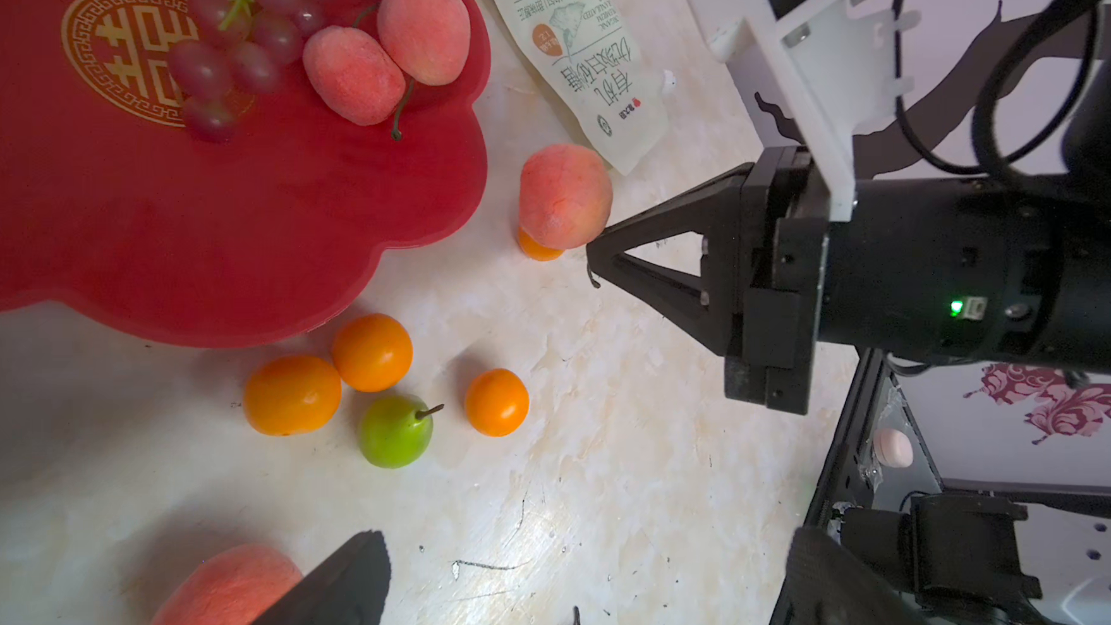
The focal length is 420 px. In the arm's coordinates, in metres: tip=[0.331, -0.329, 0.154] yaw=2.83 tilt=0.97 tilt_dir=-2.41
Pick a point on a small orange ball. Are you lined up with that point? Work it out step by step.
Small orange ball: at (496, 400)
Where the gripper would land if it went straight down: (403, 513)
Error right in the picture ≈ 0.031 m
Error up in the picture ≈ 0.049 m
Picture right, in the arm's axes = (cos(yaw), sin(yaw)) = (cos(2.83), sin(2.83)) = (-0.952, 0.307)
Picture up, in the arm's axes = (-sin(yaw), cos(yaw)) = (-0.307, -0.952)
Move = error right · picture right + error up · picture up = 0.031 · (-0.952, 0.307) + 0.049 · (-0.307, -0.952) = (-0.045, -0.037) m
Goal = tip + move = (0.331, -0.329) + (-0.045, -0.037) = (0.286, -0.366) m
Distance to move = √((-0.045)² + (-0.037)²) = 0.058 m
Lined up (within 0.02 m)? 0.058 ≥ 0.02, so no
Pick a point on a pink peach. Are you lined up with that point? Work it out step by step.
Pink peach: at (357, 78)
Where the gripper would land if it went straight down: (403, 513)
Error right in the picture ≈ -0.054 m
Error up in the picture ≈ 0.172 m
Picture right, in the arm's axes = (cos(yaw), sin(yaw)) = (cos(2.83), sin(2.83)) = (-0.952, 0.307)
Picture up, in the arm's axes = (-sin(yaw), cos(yaw)) = (-0.307, -0.952)
Move = error right · picture right + error up · picture up = -0.054 · (-0.952, 0.307) + 0.172 · (-0.307, -0.952) = (-0.001, -0.180) m
Goal = tip + move = (0.331, -0.329) + (-0.001, -0.180) = (0.330, -0.509) m
Distance to move = √((-0.001)² + (-0.180)²) = 0.180 m
Lined up (within 0.02 m)? 0.180 ≥ 0.02, so no
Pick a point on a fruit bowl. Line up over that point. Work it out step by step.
Fruit bowl: at (196, 242)
Where the gripper would land if it went straight down: (403, 513)
Error right in the picture ≈ -0.094 m
Error up in the picture ≈ 0.097 m
Picture right, in the arm's axes = (cos(yaw), sin(yaw)) = (cos(2.83), sin(2.83)) = (-0.952, 0.307)
Picture up, in the arm's axes = (-sin(yaw), cos(yaw)) = (-0.307, -0.952)
Move = error right · picture right + error up · picture up = -0.094 · (-0.952, 0.307) + 0.097 · (-0.307, -0.952) = (0.060, -0.121) m
Goal = tip + move = (0.331, -0.329) + (0.060, -0.121) = (0.391, -0.450) m
Distance to move = √(0.060² + (-0.121)²) = 0.135 m
Lined up already (within 0.02 m)? 0.135 ≥ 0.02, so no
